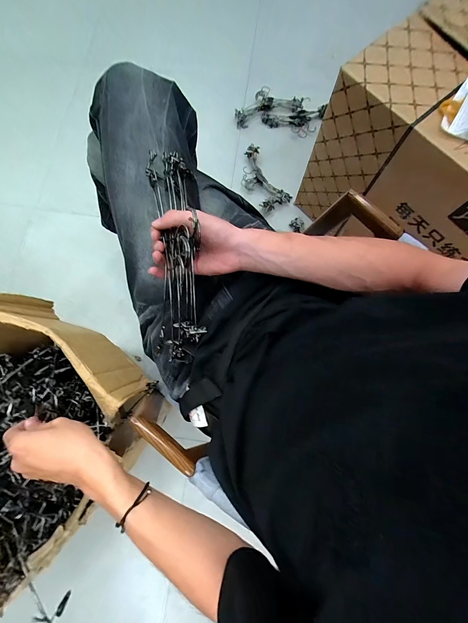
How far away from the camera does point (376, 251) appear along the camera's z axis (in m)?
0.384

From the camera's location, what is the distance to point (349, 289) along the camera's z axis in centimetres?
39.9

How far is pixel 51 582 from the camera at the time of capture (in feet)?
2.767

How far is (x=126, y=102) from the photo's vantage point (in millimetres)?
414

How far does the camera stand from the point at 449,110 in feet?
2.014

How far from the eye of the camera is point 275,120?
114.7 cm

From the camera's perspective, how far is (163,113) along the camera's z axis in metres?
0.429

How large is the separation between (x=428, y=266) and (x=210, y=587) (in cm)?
46.5

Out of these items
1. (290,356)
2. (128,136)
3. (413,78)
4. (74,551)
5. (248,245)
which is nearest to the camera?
(290,356)

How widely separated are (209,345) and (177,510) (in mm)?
210

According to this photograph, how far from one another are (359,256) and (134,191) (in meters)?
0.342

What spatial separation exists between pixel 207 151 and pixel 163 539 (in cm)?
146.5

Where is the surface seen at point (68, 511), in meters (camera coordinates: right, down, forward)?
(-0.267, 0.321, 0.449)

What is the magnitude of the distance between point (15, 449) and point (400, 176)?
95.1 centimetres

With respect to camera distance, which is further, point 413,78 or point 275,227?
point 275,227

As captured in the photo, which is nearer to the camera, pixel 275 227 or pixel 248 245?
pixel 248 245

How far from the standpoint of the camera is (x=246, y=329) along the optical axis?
15.48 inches

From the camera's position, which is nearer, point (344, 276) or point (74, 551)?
point (344, 276)

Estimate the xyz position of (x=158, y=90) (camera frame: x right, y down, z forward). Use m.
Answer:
(-0.119, -0.348, 0.439)

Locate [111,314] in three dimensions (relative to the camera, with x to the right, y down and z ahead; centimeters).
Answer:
(-46.5, 1.1, 105.4)

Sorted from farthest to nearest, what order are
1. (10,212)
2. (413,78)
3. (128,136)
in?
(10,212)
(413,78)
(128,136)

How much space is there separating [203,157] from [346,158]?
84.6 centimetres

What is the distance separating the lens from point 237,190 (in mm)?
1113
